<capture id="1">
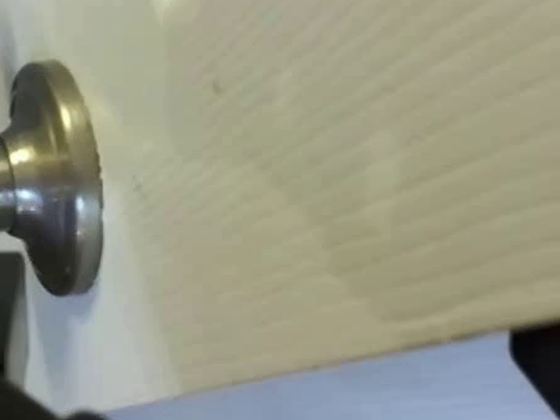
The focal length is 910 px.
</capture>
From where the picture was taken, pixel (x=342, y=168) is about 13.9 cm away.
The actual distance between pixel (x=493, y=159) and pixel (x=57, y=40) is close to 15.8 cm.
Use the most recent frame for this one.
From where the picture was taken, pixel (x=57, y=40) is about 24.1 cm away.
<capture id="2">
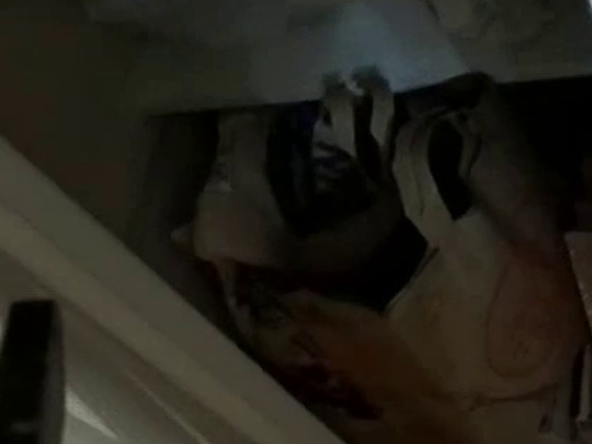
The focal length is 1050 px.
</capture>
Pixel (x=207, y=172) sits 120.4 cm from the camera.
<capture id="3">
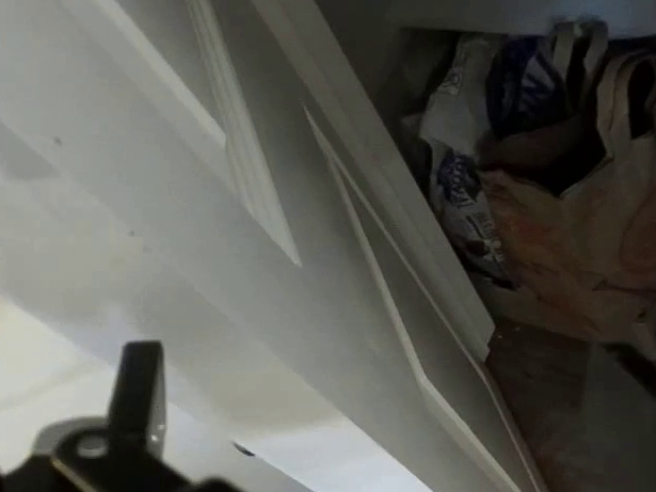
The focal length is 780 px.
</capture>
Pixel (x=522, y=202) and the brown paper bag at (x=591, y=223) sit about 8.9 cm from each other.
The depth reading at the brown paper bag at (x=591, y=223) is 100.3 cm.
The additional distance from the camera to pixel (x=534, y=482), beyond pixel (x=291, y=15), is 40.7 cm.
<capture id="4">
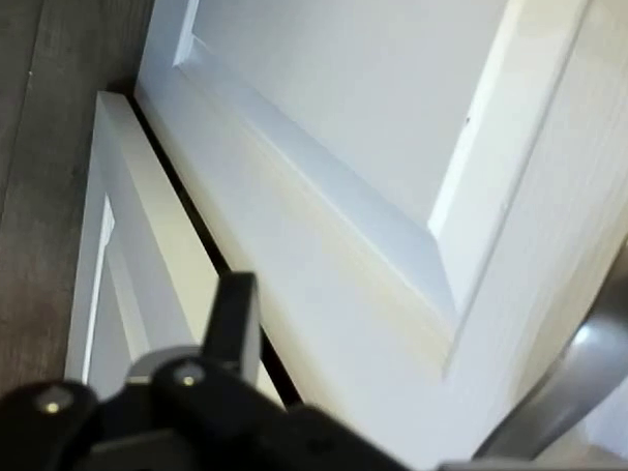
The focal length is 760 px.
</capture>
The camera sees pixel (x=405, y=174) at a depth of 34.6 cm.
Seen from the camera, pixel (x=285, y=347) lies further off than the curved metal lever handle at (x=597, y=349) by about 27.4 cm.
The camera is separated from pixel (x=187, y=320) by 46.4 cm.
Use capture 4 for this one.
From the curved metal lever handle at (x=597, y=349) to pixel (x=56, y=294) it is 105.0 cm.
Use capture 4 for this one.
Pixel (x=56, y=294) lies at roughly 111.8 cm from the camera.
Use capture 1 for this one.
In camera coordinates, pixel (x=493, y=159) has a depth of 11.4 cm.
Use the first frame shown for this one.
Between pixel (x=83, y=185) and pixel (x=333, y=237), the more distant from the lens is pixel (x=83, y=185).
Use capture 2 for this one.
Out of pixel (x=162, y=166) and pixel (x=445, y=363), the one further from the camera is pixel (x=162, y=166).
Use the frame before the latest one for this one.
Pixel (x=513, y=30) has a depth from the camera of 111.1 cm.
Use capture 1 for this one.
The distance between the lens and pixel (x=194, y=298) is 19.0 cm.
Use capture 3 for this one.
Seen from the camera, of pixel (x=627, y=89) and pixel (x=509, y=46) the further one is pixel (x=509, y=46).
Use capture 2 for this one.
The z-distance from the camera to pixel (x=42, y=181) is 78.3 cm.
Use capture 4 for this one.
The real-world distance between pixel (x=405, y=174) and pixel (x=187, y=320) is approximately 18.5 cm.
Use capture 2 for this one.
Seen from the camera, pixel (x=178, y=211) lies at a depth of 117.5 cm.
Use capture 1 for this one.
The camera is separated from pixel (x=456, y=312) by 12.3 cm.
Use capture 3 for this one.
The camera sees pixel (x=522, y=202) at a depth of 99.2 cm.
